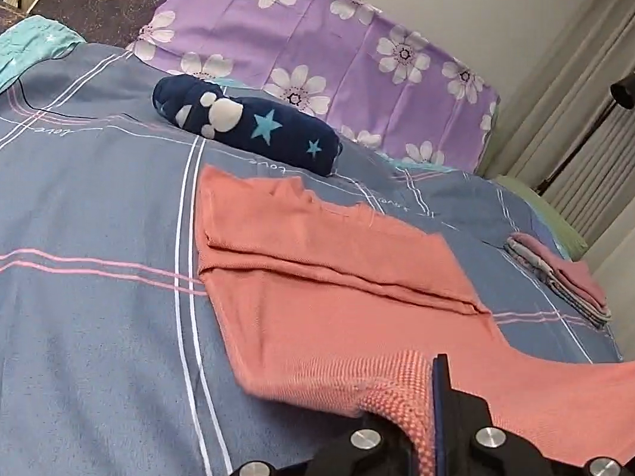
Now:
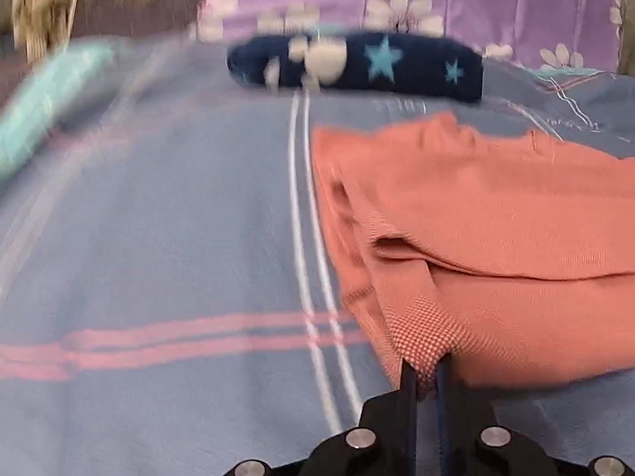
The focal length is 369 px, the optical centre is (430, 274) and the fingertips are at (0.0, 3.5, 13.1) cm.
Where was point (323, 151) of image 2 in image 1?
[206, 181]
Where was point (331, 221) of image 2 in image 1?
[201, 225]
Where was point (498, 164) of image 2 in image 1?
[323, 218]
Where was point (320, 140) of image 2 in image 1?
[205, 174]
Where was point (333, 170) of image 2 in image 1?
[209, 194]
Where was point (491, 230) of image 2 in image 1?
[299, 254]
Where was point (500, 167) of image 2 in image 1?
[323, 221]
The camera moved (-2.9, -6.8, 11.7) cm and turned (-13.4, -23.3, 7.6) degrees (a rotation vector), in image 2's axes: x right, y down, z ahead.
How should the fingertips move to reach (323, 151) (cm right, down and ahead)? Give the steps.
Same point in image 1: (206, 181)
Lens distortion: too large to triangulate
Depth by eye: about 27.1 cm
Right of the camera: about -8.4 cm
Down from the camera: about -9.7 cm
From the fingertips = (right, down, depth) - fingertips = (-8.4, -9.7, 27.1) - (0.0, 3.5, 13.1) = (-8.4, -13.2, 14.0) cm
Between the fingers? no
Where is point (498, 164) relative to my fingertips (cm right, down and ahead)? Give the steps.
Same point in image 1: (323, 218)
Lens distortion: too large to triangulate
Depth by eye: about 32.1 cm
Right of the camera: about 6.2 cm
Down from the camera: about -10.1 cm
From the fingertips = (right, down, depth) - fingertips = (6.2, -10.1, 32.1) - (0.0, 3.5, 13.1) = (6.2, -13.6, 19.0) cm
Between the fingers? no
